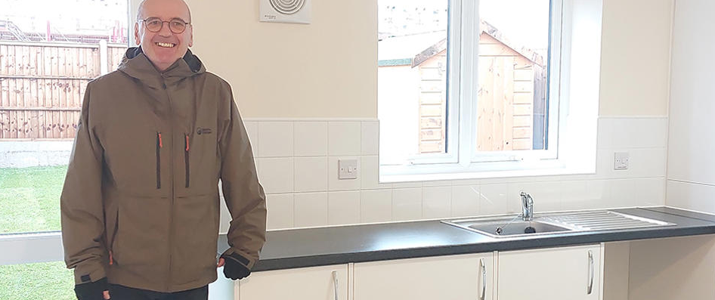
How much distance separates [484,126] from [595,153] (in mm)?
521

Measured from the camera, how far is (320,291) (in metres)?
2.88

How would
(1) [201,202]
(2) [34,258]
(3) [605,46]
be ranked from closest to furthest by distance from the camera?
(1) [201,202] → (2) [34,258] → (3) [605,46]

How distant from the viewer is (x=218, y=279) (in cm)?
307

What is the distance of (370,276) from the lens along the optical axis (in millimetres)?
2952

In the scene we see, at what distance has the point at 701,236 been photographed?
11.9 feet

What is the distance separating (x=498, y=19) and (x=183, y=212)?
6.64 feet

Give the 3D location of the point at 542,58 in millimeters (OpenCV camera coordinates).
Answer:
(885, -438, 4164)

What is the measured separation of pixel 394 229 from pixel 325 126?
0.49m

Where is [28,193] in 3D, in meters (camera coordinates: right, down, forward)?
(-1.19, 0.16, 3.20)

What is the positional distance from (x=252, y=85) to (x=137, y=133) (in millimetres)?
813

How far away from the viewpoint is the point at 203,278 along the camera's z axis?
8.62 feet

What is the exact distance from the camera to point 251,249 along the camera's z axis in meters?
2.66

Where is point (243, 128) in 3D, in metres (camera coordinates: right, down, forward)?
(-0.35, -0.06, 2.73)

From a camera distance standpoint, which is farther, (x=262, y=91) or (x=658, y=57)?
(x=658, y=57)

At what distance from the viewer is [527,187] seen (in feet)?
12.6

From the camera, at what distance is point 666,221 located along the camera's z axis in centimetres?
365

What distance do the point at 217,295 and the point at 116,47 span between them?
1.00 m

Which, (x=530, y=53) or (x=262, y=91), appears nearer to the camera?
(x=262, y=91)

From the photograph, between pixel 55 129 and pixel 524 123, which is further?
pixel 524 123

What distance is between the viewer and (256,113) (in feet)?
10.9

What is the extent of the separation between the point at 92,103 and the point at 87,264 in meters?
0.46

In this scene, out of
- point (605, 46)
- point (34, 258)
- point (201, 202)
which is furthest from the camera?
point (605, 46)
